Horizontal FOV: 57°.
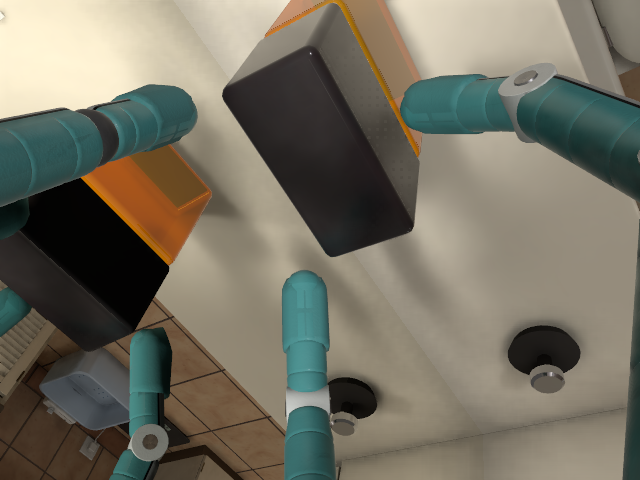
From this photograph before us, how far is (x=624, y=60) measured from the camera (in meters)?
1.071

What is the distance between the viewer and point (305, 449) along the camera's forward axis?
160mm

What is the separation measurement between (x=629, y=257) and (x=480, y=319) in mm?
86

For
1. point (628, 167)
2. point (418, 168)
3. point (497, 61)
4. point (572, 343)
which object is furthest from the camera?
point (572, 343)

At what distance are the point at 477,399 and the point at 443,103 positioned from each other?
0.286 meters

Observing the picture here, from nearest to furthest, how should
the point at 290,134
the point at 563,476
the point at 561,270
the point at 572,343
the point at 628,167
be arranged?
the point at 628,167 < the point at 290,134 < the point at 561,270 < the point at 572,343 < the point at 563,476

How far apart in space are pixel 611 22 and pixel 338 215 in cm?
101.6

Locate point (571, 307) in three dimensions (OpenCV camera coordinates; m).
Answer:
(0.139, 0.037, 0.325)

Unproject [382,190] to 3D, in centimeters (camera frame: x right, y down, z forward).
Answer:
(1.9, -1.5, 17.4)

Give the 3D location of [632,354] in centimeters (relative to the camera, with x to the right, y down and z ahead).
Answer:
(3.6, 1.3, 6.8)

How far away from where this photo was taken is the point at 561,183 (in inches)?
11.00

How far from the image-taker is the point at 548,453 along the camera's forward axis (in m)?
0.370

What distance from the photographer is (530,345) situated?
33.6 cm

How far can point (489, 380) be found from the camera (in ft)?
1.225

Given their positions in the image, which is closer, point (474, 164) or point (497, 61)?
point (497, 61)

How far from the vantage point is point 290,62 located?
0.509 ft

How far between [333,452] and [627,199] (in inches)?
7.81

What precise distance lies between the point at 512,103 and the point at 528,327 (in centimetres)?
23.8

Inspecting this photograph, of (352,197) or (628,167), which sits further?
(352,197)

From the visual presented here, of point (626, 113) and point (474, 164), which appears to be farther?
point (474, 164)

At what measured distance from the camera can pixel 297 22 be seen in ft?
0.607

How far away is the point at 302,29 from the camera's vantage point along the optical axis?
172mm

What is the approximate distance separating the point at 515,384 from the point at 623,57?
922mm
